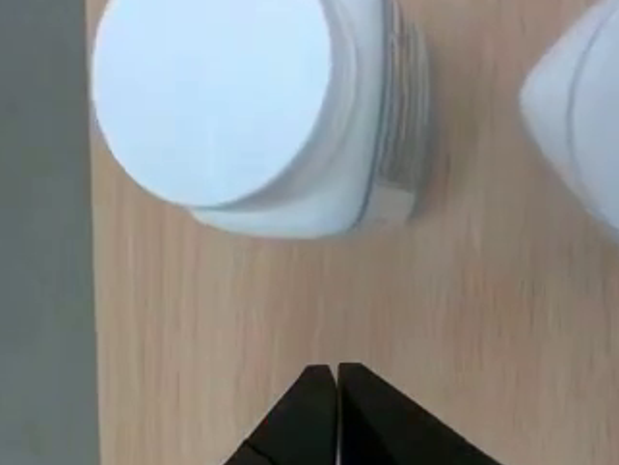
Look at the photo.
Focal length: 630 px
Quick one: depth of pixel (319, 93) (mm)?
82
When you look at this photo, can you tell me which of the two, pixel (134, 369) or pixel (8, 433), is positioned farther away from the camera that took it?
pixel (8, 433)
With pixel (247, 205) as zero, what's the depth of pixel (213, 344) (mm)?
86
What distance separates pixel (496, 390) from the camera (mm)?
155
